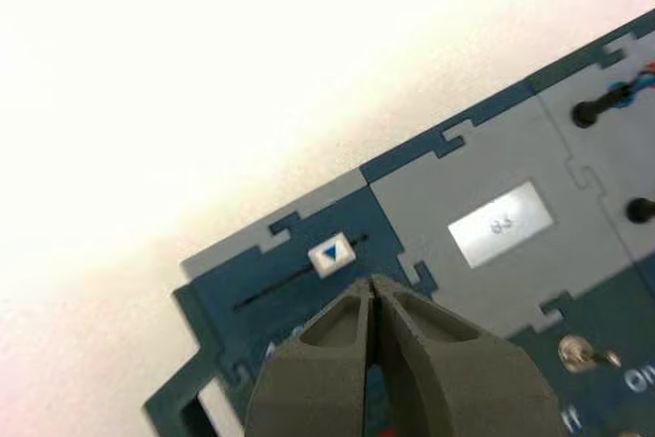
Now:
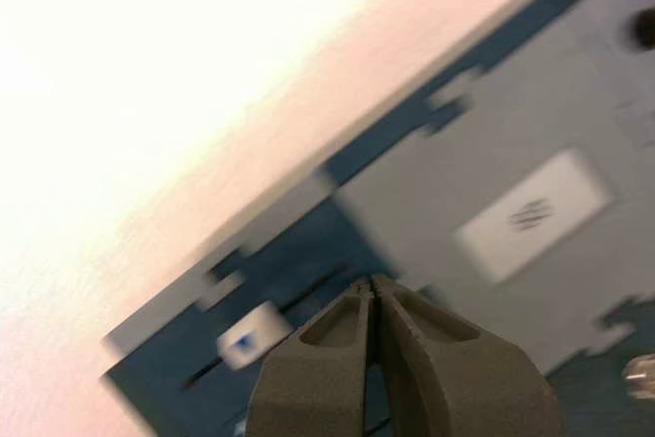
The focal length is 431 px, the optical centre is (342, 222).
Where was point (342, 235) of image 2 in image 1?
[369, 215]
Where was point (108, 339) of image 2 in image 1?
[180, 266]
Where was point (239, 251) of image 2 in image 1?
[296, 213]
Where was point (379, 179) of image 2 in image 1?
[400, 181]
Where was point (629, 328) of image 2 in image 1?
[562, 315]
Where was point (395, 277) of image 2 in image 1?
[399, 255]
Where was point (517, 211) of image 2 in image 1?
[490, 219]
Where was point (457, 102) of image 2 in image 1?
[458, 139]
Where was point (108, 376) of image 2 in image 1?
[174, 295]
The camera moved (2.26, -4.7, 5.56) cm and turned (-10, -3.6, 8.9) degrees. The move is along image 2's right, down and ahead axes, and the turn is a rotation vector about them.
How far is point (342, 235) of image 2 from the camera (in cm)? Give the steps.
In image 1: (369, 215)
Lens distortion: small
Corrected for the turn = (369, 215) rotated by (10, 3.6, -8.9) degrees = (390, 132)
Parallax in y = 132 - 235 = -103 px
Pixels from centre = 132 - 222 = -90 px
Depth = (focal length * move down - pixels from centre * move ahead) / parallax = (431 * (-4.7) - (-90) * 5.56) / (-103) = (-2025.7 - (-500.4)) / (-103) = -1525.3 / (-103) = 14.8 cm
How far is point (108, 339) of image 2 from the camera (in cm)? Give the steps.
In image 1: (180, 266)
Lens distortion: small
Corrected for the turn = (180, 266) rotated by (10, 3.6, -8.9) degrees = (214, 213)
Parallax in y = 213 - 339 = -126 px
Pixels from centre = 213 - 222 = -9 px
Depth = (focal length * move down - pixels from centre * move ahead) / parallax = (431 * (-4.7) - (-9) * 5.56) / (-126) = (-2025.7 - (-50.04)) / (-126) = -1975.66 / (-126) = 15.7 cm
